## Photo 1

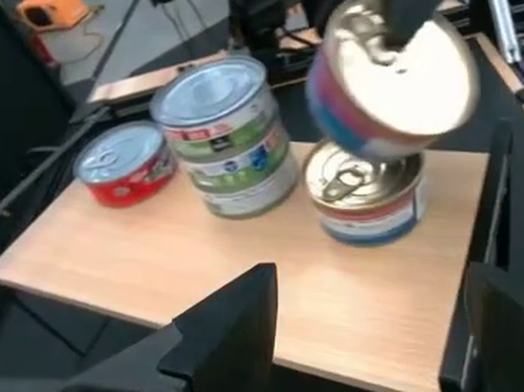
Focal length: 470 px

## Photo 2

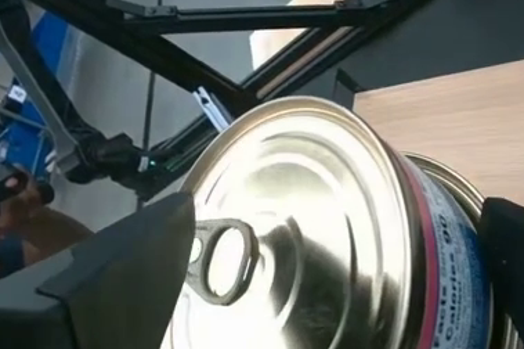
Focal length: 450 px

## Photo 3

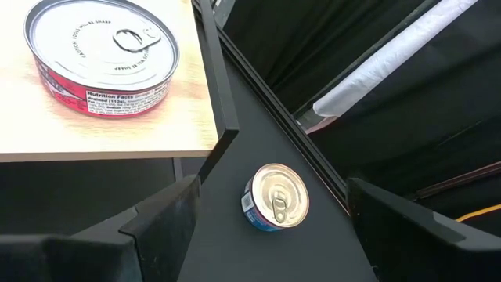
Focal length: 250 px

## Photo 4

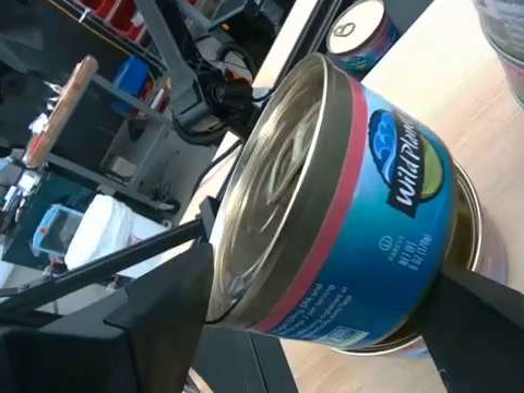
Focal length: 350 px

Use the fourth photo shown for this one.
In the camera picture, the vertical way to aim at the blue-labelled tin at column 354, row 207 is up.
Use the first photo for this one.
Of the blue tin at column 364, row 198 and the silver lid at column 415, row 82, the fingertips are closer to the silver lid.
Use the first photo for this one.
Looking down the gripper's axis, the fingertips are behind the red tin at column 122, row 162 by 0.31 m.
